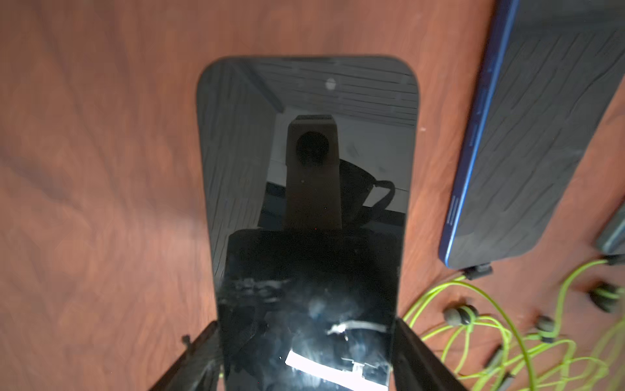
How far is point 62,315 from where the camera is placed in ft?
0.401

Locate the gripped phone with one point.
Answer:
[304,203]

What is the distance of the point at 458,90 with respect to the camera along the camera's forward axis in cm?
10.8

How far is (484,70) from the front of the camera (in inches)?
4.06

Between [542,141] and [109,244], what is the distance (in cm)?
23.9

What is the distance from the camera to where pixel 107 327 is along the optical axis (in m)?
0.131

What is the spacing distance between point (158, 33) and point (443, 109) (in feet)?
0.418

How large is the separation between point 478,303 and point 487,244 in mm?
69

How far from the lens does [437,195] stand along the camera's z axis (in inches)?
5.22

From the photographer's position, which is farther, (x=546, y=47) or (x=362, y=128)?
(x=546, y=47)

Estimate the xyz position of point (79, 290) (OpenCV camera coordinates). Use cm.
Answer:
(-12.3, 4.5, 11.7)

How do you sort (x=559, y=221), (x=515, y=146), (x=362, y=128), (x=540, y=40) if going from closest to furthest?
(x=362, y=128) → (x=540, y=40) → (x=515, y=146) → (x=559, y=221)

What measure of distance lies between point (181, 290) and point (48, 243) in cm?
6.3

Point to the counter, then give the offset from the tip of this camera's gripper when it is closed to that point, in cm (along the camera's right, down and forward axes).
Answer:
(101, 169), offset (-9.0, -6.3, -0.1)

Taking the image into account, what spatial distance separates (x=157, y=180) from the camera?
0.100 meters

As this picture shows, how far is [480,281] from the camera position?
0.175 meters

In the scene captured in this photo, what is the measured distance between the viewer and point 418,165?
12.1cm

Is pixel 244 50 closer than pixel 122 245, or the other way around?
pixel 244 50

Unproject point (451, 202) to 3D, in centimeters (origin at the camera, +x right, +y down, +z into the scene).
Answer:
(8.9, 0.1, 13.5)
